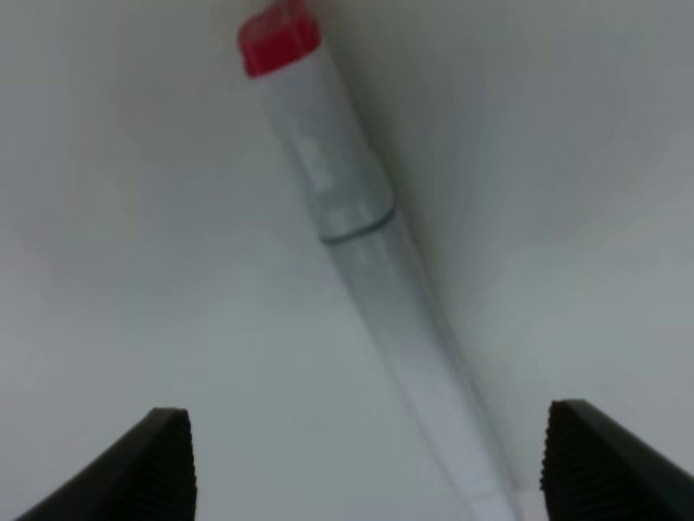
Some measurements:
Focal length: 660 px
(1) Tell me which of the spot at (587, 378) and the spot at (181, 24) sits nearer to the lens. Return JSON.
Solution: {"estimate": "spot at (181, 24)"}
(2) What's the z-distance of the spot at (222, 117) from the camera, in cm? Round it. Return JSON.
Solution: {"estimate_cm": 13}
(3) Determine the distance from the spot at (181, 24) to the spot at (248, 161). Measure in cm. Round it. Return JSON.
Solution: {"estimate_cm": 3}
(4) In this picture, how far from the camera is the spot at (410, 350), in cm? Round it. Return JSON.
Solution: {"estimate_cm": 17}
